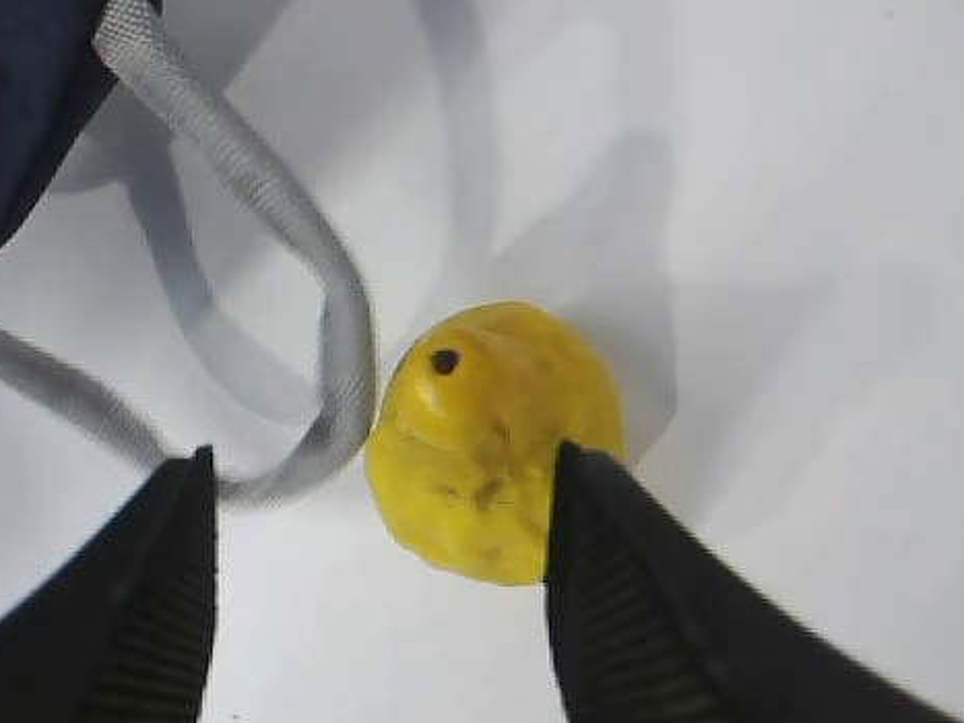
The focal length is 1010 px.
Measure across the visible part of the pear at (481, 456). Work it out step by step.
True size ≈ 7.3 cm
Endpoints: (414, 552), (571, 329)
Size in the image = √((571 − 414)² + (552 − 329)²) = 273 px
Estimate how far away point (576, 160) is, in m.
0.32
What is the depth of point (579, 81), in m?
0.32
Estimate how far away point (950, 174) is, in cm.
27.5
